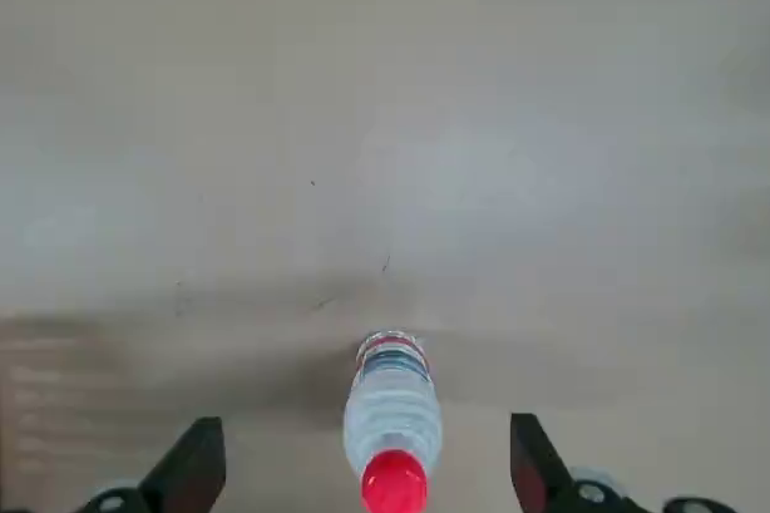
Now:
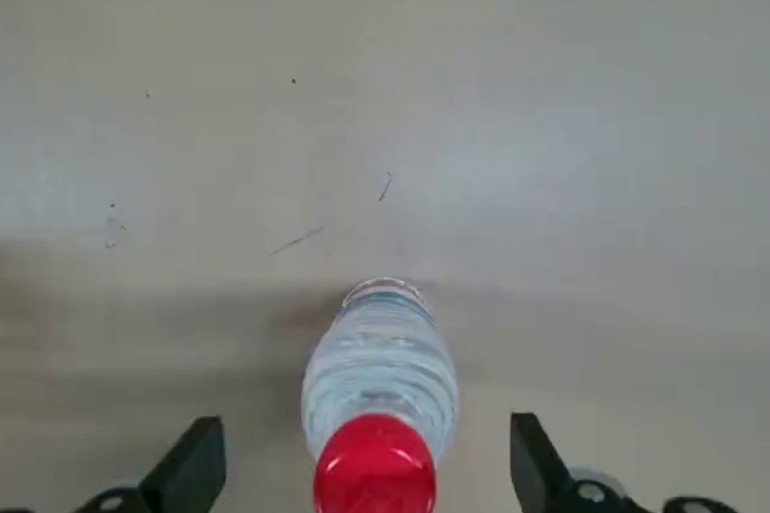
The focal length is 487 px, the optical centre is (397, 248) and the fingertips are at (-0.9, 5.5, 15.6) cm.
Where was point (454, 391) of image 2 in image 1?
[442, 427]
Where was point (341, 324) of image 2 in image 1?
[365, 384]
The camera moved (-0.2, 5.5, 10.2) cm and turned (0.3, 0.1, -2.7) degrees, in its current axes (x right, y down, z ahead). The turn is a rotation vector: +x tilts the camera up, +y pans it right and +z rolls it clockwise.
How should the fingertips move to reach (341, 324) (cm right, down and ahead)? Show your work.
Same point in image 1: (365, 384)
Lens distortion: small
With the camera's turn undone = (365, 384) rotated by (-0.3, -0.1, 2.7) degrees = (358, 385)
Parallax in y = 385 - 324 = 61 px
Pixels from centre = 385 - 248 = 137 px
Depth = (focal length * move down - pixels from centre * move ahead) / parallax = (487 * 5.5 - 137 * 10.2) / 61 = (2678.5 - 1397.4) / 61 = 1281.1 / 61 = 21.0 cm
Right of the camera = (x - centre x) * depth / focal length = (341 - 397) * 21.0 / 487 = -2.4 cm
Down from the camera = (y - centre y) * depth / focal length = (324 - 248) * 21.0 / 487 = 3.3 cm
From the fingertips = (right, down, depth) - fingertips = (-2.4, 3.3, 21.0) - (-0.9, 5.5, 15.6) = (-1.5, -2.2, 5.4) cm
Between the fingers? no
